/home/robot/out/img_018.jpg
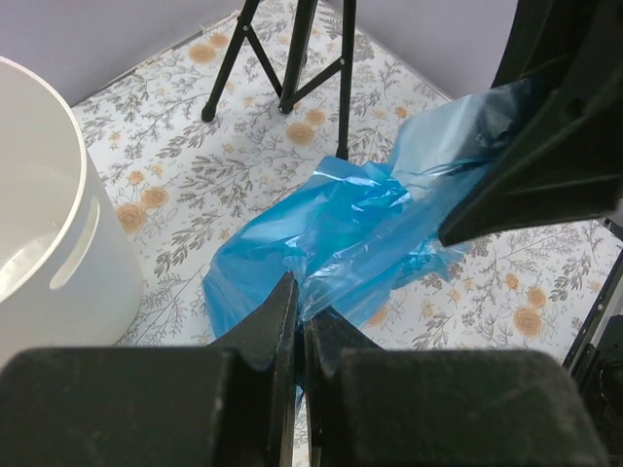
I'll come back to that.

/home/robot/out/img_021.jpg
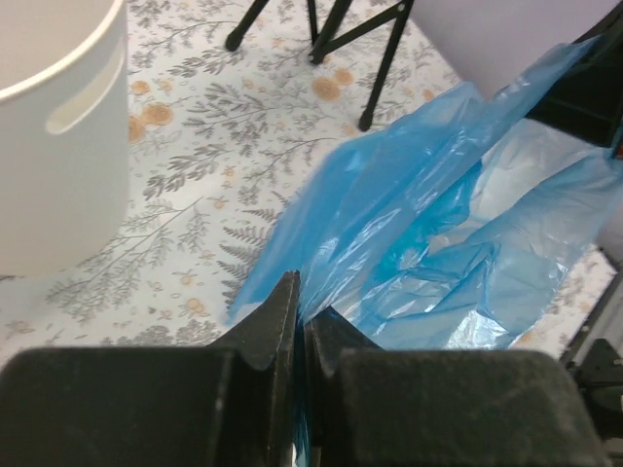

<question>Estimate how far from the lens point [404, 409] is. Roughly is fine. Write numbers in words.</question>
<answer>Thirty-four millimetres.</answer>
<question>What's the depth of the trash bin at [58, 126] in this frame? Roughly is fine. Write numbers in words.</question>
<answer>One hundred seventy-one millimetres.</answer>
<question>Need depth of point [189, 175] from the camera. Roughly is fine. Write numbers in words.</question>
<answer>Four hundred eight millimetres.</answer>
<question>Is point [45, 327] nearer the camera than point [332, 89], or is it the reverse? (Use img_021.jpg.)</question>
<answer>Point [45, 327].</answer>
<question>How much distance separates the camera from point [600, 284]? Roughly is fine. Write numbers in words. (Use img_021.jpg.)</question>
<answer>Five hundred sixty-eight millimetres.</answer>
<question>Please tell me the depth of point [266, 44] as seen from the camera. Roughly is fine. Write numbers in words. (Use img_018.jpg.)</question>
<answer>Six hundred fourteen millimetres.</answer>
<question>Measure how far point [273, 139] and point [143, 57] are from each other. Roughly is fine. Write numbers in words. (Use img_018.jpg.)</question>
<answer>Two hundred thirty-two millimetres.</answer>
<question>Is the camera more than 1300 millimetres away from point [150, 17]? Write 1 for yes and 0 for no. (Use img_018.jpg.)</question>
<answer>0</answer>
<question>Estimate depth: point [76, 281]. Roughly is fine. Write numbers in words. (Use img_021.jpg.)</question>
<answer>Three hundred thirty-eight millimetres.</answer>
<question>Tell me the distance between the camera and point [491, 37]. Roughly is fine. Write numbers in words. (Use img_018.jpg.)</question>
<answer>Five hundred seventy-three millimetres.</answer>
